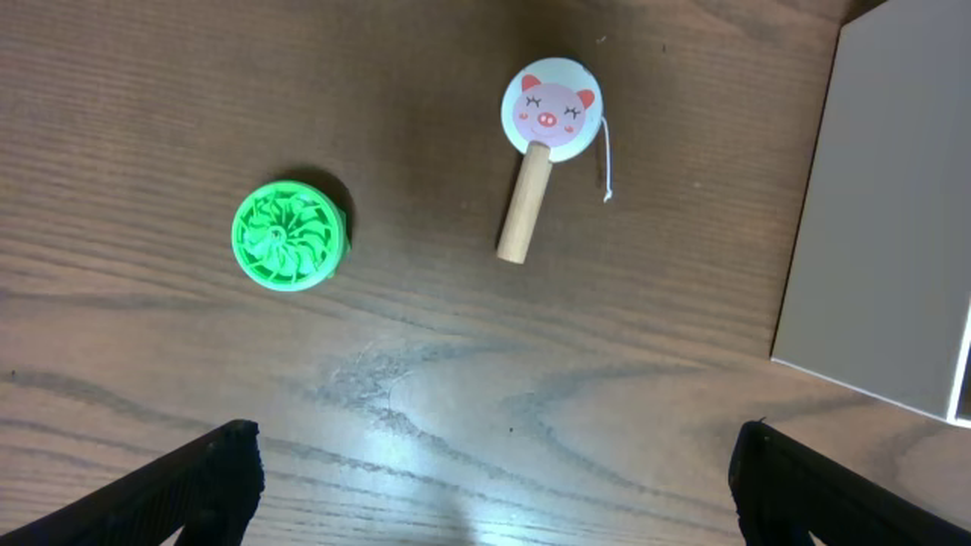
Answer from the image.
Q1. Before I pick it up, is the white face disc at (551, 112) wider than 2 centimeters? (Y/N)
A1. Y.

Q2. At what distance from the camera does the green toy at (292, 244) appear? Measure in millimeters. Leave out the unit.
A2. 228

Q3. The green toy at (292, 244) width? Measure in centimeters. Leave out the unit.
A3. 5.2

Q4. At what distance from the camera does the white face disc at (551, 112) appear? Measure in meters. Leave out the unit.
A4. 0.239

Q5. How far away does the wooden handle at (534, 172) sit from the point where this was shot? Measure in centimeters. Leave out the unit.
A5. 24.0

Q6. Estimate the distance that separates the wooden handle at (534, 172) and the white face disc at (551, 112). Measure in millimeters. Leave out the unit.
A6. 30

